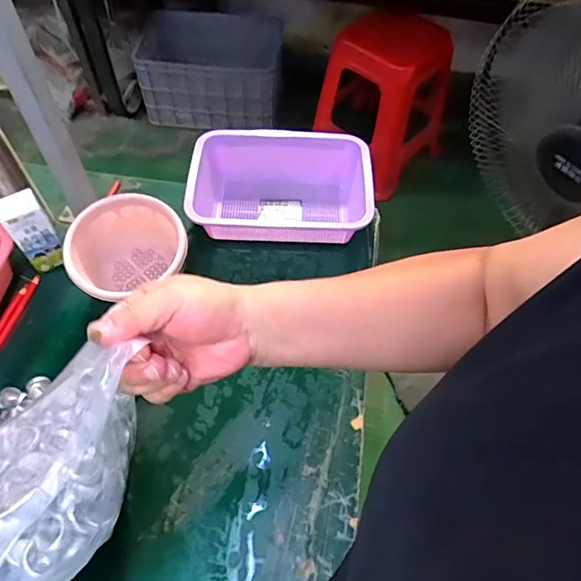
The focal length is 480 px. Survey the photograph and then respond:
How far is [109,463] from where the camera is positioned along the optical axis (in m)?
0.395

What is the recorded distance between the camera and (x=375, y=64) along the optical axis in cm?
137.0

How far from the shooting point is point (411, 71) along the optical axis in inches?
53.13

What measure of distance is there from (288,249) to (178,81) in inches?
48.08

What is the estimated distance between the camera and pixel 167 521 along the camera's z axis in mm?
532

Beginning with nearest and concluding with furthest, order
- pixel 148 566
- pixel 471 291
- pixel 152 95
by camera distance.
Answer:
pixel 471 291 < pixel 148 566 < pixel 152 95

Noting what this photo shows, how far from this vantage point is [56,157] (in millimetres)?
626

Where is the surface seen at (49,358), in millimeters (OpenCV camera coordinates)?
(-317, 89, 639)

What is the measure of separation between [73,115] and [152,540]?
177.8 cm

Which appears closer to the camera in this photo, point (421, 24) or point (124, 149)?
point (421, 24)

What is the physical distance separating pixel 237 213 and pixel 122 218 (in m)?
0.174

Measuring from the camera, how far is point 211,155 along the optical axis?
2.454 ft

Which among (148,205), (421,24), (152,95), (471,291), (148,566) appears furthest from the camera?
(152,95)

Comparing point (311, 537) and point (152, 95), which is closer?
point (311, 537)

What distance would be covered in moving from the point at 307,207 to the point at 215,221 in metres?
0.171

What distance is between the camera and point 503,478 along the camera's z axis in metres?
0.196

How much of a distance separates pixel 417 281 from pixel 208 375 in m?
0.162

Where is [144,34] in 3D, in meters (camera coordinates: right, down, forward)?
(-0.478, -0.840, 1.590)

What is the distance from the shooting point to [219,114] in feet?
5.734

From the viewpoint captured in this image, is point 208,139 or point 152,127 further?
point 152,127

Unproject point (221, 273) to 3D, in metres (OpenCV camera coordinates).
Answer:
(-0.102, -0.026, 0.716)

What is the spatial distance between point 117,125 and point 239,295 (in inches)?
66.61

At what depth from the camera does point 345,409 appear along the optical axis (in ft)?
1.965
